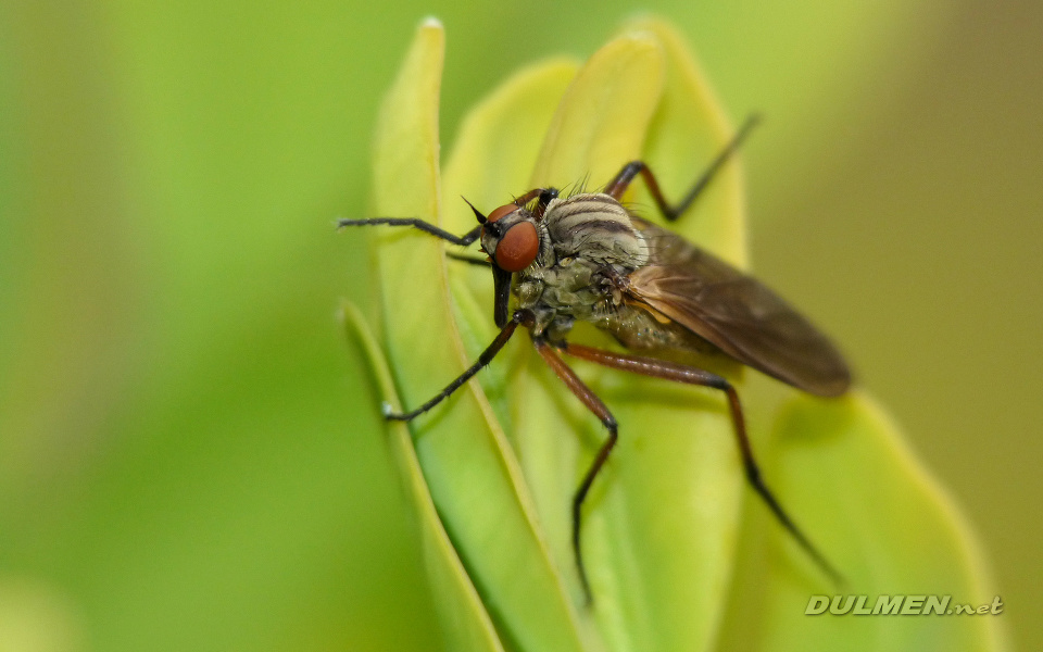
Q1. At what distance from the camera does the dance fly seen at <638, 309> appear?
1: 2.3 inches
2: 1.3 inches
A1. 2

